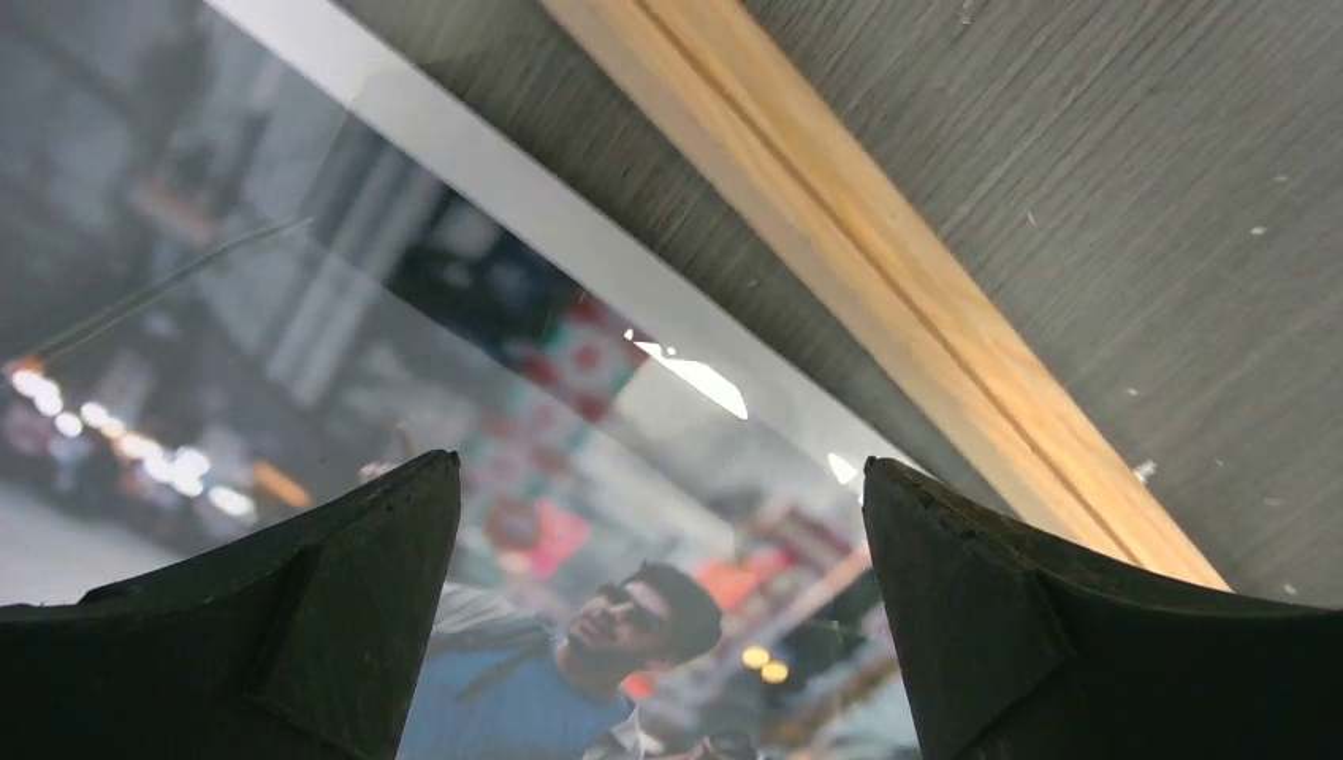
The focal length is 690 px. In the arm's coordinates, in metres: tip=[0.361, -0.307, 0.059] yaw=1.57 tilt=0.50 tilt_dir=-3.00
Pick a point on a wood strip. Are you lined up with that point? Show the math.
Wood strip: at (692, 59)
Spot straight below the gripper: (671, 406)
Offset right in the image: about 0.005 m
Offset up in the image: about 0.082 m
Image right, in the arm's axes = (cos(yaw), sin(yaw)) = (cos(1.57), sin(1.57)) = (0.001, 1.000)
Image up, in the arm's axes = (-sin(yaw), cos(yaw)) = (-1.000, 0.001)
Move = offset right * image right + offset up * image up = 0.005 * (0.001, 1.000) + 0.082 * (-1.000, 0.001) = (-0.082, 0.005) m
New position = tip + move = (0.361, -0.307) + (-0.082, 0.005) = (0.279, -0.302) m
Length of the move = sqrt((-0.082)^2 + 0.005^2) = 0.082 m
Lined up (within 0.02 m)? 0.082 >= 0.02, so no
